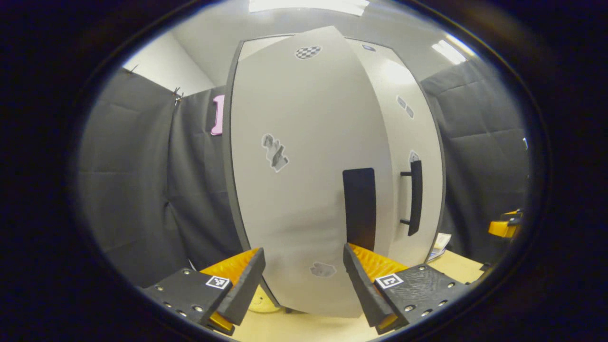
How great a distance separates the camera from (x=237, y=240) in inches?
31.20

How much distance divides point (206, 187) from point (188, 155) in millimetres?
277

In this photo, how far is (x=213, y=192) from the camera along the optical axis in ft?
2.58

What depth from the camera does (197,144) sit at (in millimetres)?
788

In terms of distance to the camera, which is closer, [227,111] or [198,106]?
[227,111]

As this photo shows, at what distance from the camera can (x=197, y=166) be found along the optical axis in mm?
773

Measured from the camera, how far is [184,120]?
0.77m

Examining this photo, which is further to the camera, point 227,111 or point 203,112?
point 203,112

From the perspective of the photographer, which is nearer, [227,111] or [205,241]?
[227,111]

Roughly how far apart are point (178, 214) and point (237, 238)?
1.409ft

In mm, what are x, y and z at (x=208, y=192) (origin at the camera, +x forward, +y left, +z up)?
(777, 571, -129)

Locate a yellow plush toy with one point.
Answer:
[261, 301]

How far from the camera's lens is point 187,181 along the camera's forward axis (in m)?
0.73

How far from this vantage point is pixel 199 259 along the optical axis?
66.9cm

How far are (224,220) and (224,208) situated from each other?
8.5 cm

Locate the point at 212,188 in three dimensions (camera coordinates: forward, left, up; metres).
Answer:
(0.787, 0.550, -0.103)

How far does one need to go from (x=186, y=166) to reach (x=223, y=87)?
71.1 cm

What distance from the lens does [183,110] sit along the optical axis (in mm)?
771
